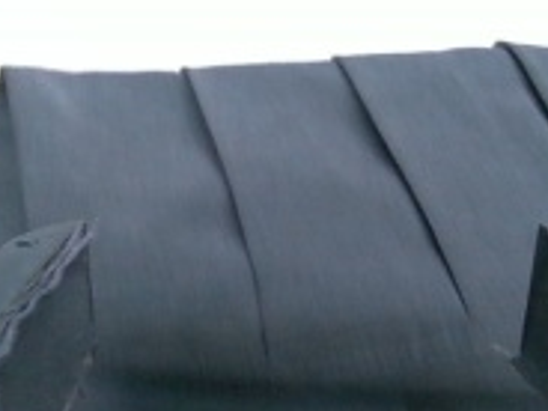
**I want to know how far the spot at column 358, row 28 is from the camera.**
Approximately 0.287 m.

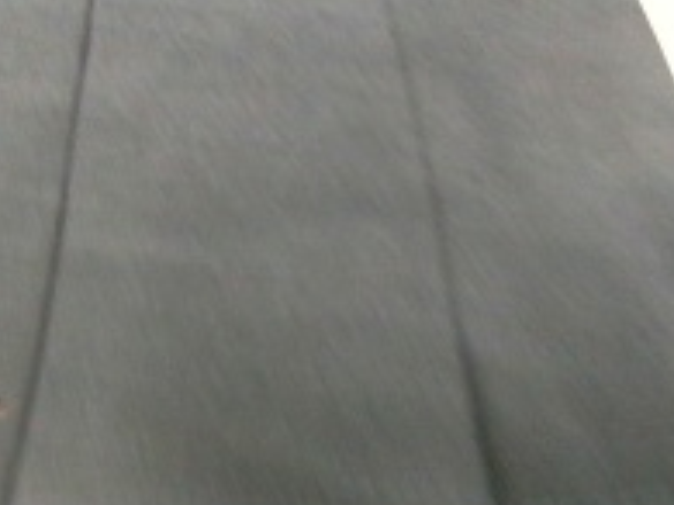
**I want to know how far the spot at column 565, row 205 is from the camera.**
Approximately 0.173 m.

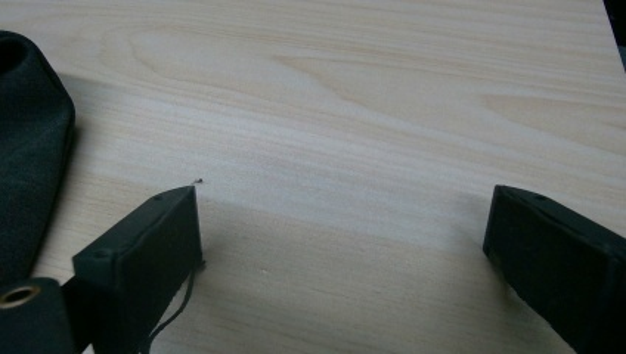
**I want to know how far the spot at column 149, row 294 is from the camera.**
Approximately 0.065 m.

